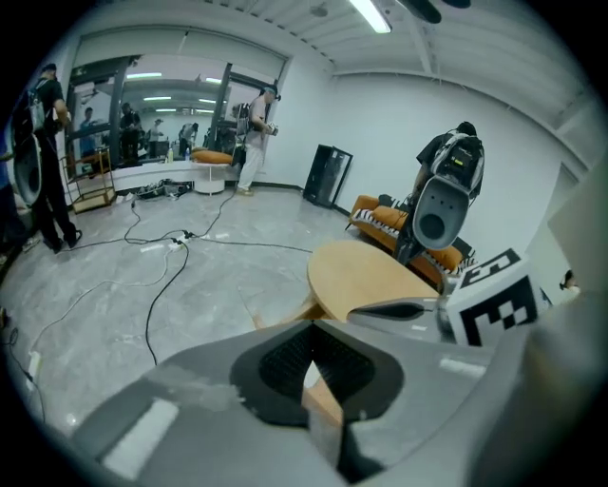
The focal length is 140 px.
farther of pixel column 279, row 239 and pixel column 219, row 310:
Pixel column 279, row 239.
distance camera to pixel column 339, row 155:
6.9 feet.
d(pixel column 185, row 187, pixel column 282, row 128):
6.3 feet.
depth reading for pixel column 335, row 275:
1.4 feet.
